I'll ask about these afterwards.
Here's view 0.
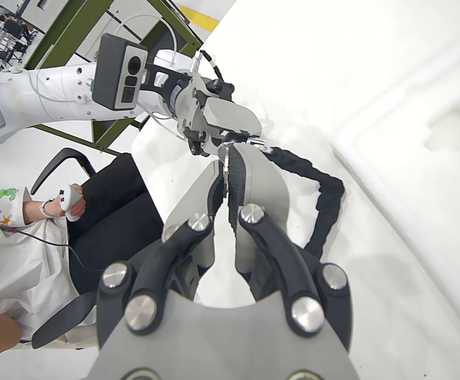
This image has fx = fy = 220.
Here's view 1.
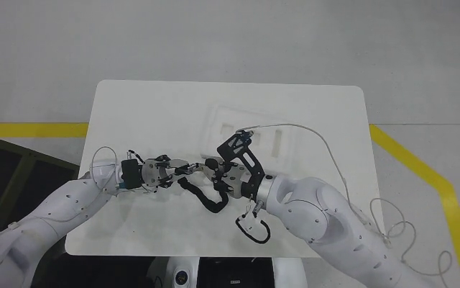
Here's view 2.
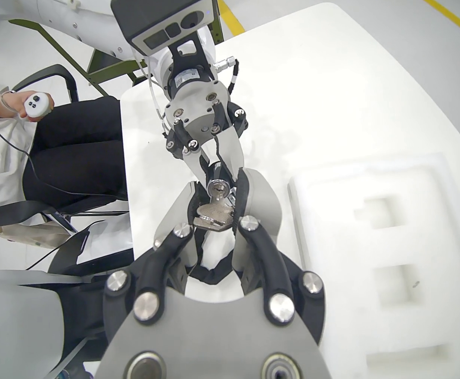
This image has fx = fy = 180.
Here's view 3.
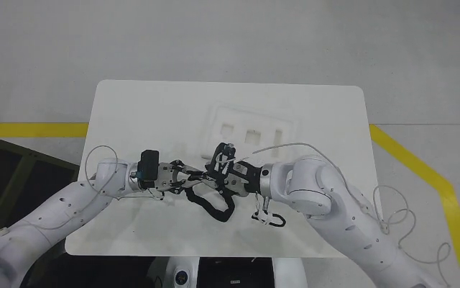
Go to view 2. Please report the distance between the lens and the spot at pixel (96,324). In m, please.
0.545 m
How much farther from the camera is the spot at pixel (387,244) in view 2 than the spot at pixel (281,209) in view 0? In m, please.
0.128 m
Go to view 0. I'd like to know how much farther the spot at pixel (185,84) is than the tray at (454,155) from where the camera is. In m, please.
0.076 m
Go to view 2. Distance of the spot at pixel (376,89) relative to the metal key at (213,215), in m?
0.409 m
